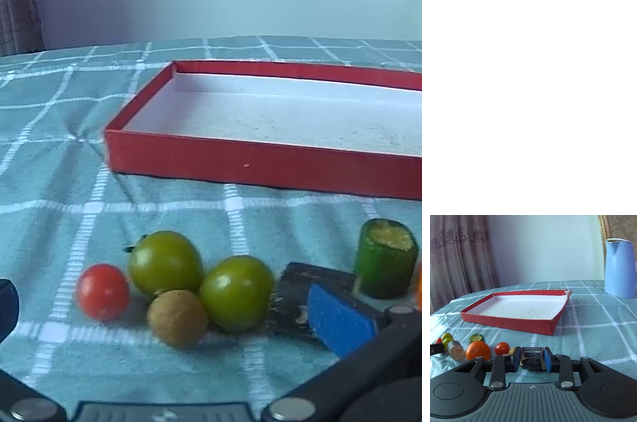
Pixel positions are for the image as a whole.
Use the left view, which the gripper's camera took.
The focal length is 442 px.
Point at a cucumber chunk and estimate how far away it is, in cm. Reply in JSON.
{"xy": [385, 258], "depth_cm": 18.8}
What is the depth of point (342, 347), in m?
0.10
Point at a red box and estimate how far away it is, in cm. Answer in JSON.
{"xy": [319, 166], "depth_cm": 26.9}
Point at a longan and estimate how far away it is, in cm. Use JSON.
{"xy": [178, 318], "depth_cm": 17.5}
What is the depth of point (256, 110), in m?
0.41
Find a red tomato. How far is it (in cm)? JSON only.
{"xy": [103, 292], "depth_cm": 19.5}
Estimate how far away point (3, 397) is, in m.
0.06
